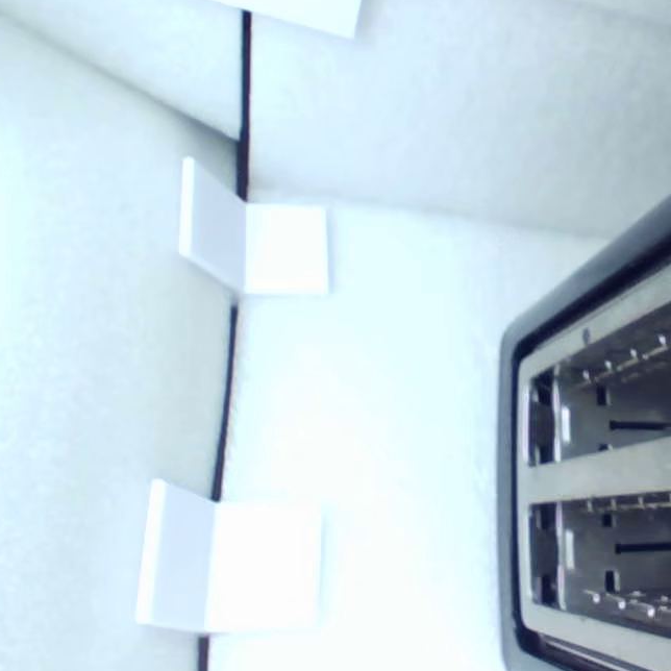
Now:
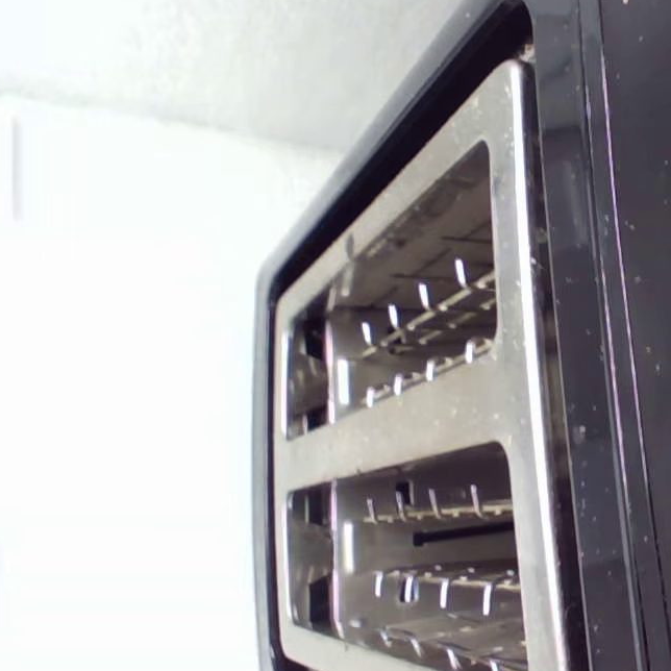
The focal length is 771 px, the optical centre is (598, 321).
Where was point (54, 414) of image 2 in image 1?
[357, 432]
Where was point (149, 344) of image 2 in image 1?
[418, 382]
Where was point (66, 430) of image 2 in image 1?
[365, 444]
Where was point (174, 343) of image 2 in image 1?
[434, 381]
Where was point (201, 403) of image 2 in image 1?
[452, 428]
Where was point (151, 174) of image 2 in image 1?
[419, 253]
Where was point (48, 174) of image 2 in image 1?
[351, 255]
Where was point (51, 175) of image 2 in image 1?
[353, 256]
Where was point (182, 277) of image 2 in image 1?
[440, 332]
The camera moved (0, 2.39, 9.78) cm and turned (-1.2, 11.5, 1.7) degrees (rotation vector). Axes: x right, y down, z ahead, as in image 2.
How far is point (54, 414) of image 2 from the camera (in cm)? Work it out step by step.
Same point in image 1: (357, 432)
Lens distortion: small
Without the rotation = (357, 432) rotated by (1.2, -11.5, -1.7) degrees = (178, 435)
Shift in x = 178 - 54 = 124 px
Pixels from centre = 178 - 598 = -420 px
Depth = (focal length * move right - pixels from centre * move ahead) / shift = (771 * 0 - (-420) * 9.78) / 124 = (0 - (-4107.6)) / 124 = 4107.6 / 124 = 33.1 cm
